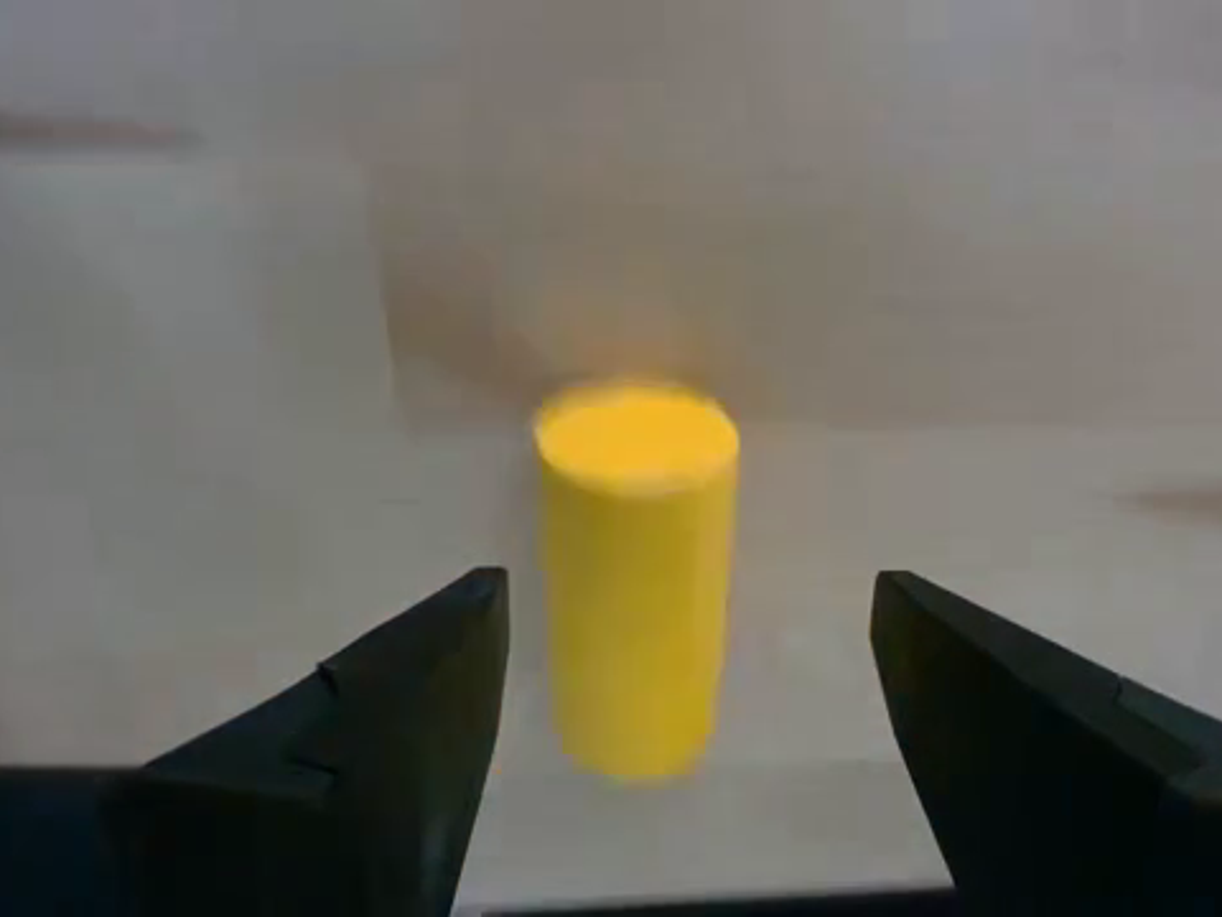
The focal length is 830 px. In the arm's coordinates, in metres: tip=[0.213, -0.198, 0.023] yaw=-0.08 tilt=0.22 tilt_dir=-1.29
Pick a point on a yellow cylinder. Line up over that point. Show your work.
Yellow cylinder: pixel (635, 574)
Going straight down, the gripper lands at: (693, 557)
Offset right in the picture ~ -0.009 m
Offset up in the picture ~ -0.002 m
Picture right, in the arm's axes = (cos(yaw), sin(yaw)) = (cos(-0.08), sin(-0.08)) = (0.997, -0.080)
Picture up, in the arm's axes = (-sin(yaw), cos(yaw)) = (0.080, 0.997)
Move = offset right * picture right + offset up * picture up = -0.009 * (0.997, -0.080) + (-0.002) * (0.080, 0.997) = (-0.009, -0.001) m
New position = tip + move = (0.213, -0.198) + (-0.009, -0.001) = (0.204, -0.199) m
Length of the move = sqrt((-0.009)**2 + (-0.001)**2) = 0.009 m
Lined up to begin with (within 0.02 m)? 0.009 < 0.02, so yes
